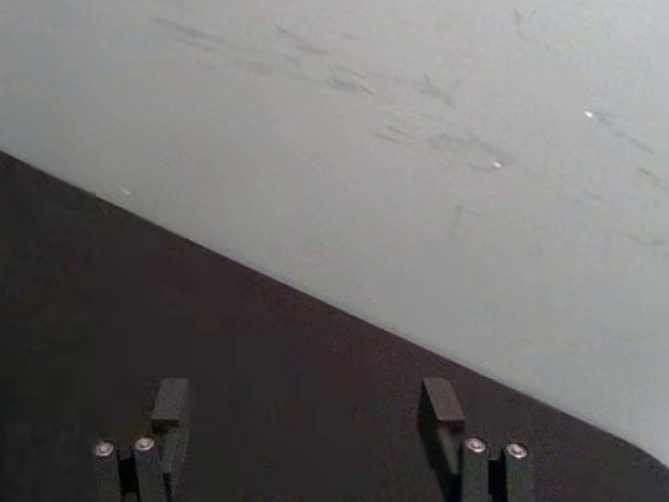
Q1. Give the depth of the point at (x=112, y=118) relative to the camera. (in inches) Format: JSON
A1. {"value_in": 17.7}

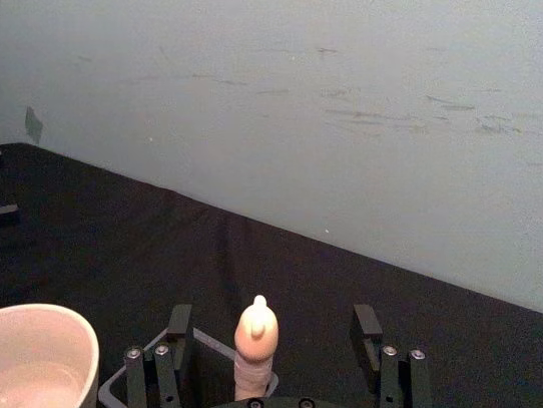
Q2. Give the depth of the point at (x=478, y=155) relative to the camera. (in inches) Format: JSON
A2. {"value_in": 14.1}

